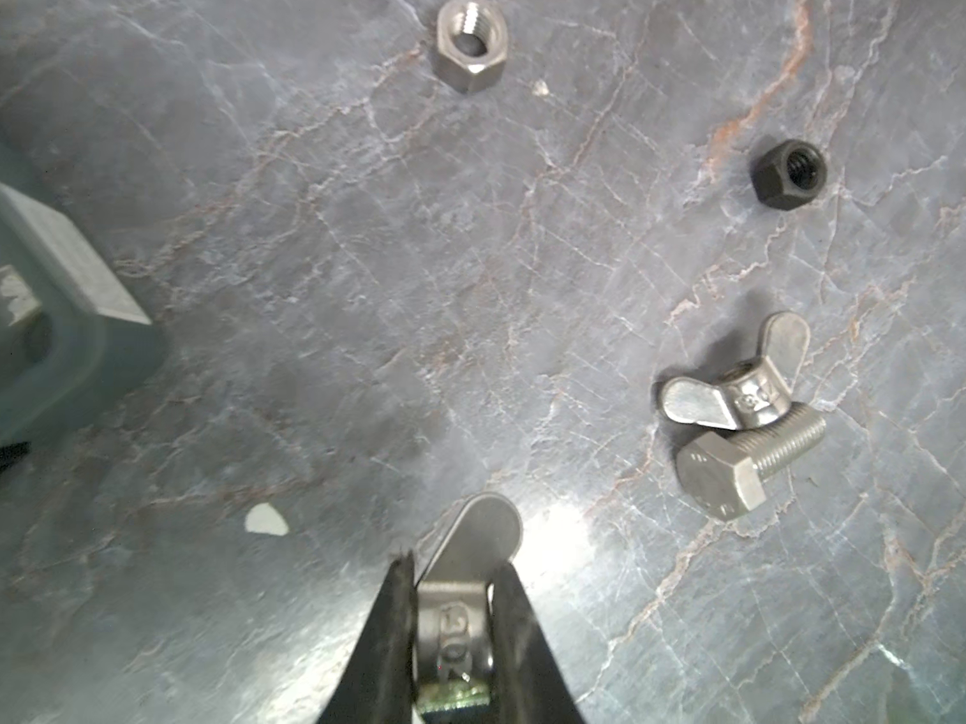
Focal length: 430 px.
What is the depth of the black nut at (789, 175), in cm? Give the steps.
True size ≈ 2.2 cm
Edges: (775, 147), (803, 204)
Size in pixels = √((803 − 775)² + (204 − 147)²) = 64 px
Distance from the camera = focal length × true size ÷ size in pixels = 430 × 2.2 ÷ 64 = 14.8 cm
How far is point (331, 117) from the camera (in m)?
0.141
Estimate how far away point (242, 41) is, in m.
0.138
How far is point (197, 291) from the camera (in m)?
0.130
